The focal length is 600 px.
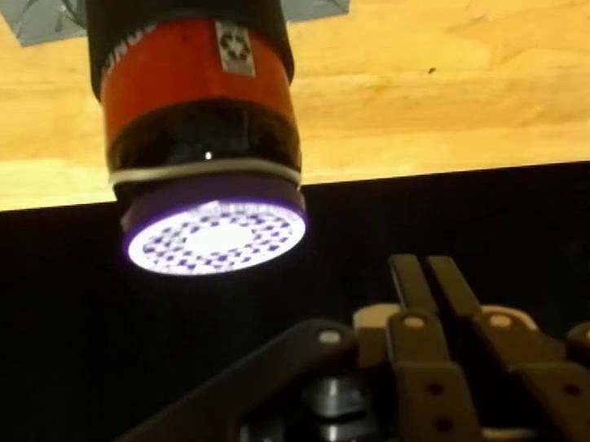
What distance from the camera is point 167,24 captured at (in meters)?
0.210

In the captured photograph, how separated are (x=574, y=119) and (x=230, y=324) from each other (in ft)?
1.388

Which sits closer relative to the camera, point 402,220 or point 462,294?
point 462,294

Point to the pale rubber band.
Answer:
(207, 169)

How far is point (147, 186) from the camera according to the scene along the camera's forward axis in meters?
0.193

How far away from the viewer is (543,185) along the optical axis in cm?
88.1

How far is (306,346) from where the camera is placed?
117 millimetres

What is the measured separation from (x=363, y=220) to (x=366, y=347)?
66.5 cm

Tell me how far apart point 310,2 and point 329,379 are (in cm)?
24.1

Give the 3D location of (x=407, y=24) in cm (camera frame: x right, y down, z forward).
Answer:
(6.6, -11.5, 34.5)

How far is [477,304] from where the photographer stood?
138 mm

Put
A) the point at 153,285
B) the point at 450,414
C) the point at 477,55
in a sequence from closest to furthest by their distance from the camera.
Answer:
the point at 450,414, the point at 477,55, the point at 153,285

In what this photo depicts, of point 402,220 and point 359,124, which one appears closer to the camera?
point 359,124

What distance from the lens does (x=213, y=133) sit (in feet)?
0.648

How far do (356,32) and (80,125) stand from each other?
180 millimetres

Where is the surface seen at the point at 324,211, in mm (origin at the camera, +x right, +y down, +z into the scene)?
(39, -13, 778)

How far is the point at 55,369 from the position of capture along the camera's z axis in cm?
63.8

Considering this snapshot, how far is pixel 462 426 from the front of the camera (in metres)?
0.089
